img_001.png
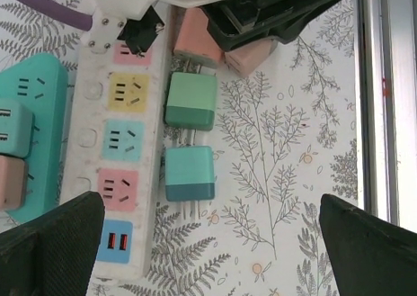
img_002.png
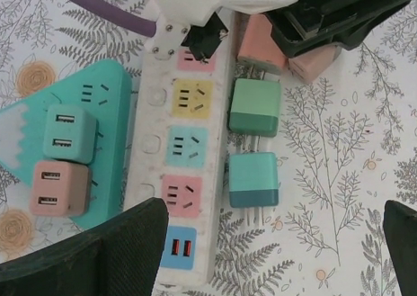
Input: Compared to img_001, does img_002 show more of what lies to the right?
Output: no
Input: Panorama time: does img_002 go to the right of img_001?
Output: no
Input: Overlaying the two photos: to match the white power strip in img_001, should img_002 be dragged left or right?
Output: left
